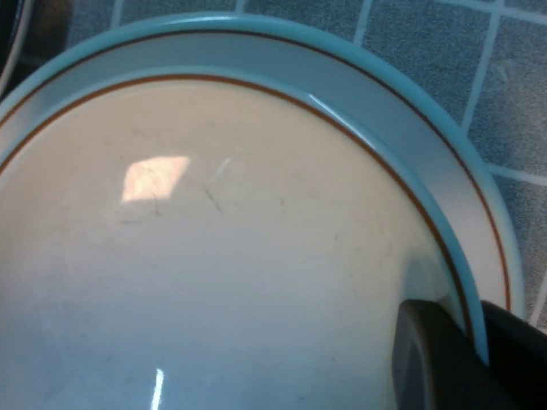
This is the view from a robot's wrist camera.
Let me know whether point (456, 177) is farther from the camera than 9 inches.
No
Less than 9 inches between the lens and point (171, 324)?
Yes
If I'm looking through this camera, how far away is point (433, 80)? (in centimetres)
16.2 centimetres
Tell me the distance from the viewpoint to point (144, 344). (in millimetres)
126 millimetres
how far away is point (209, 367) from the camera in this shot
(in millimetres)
126 millimetres
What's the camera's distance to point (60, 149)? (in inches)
4.5 inches
